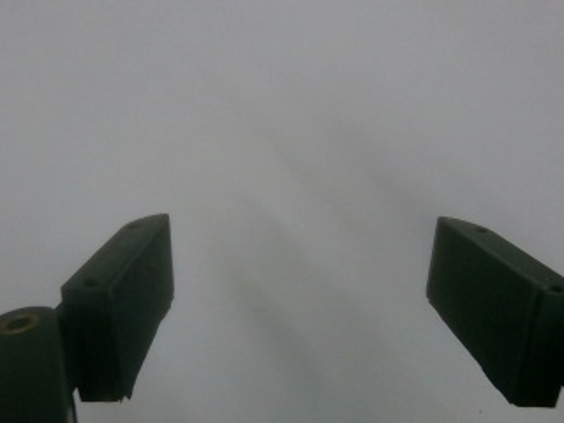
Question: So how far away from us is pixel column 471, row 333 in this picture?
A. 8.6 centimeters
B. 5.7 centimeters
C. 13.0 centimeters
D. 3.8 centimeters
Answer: A

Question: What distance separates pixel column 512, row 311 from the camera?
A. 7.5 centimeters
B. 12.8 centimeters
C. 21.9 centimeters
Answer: A

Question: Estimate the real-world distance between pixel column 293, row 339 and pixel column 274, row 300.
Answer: 1.9 centimeters.

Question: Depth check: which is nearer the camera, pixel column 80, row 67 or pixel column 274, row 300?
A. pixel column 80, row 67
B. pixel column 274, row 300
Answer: B

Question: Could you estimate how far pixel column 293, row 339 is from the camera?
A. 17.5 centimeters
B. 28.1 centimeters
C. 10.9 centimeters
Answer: A

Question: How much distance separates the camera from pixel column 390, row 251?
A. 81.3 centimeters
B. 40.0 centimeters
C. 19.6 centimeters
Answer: C

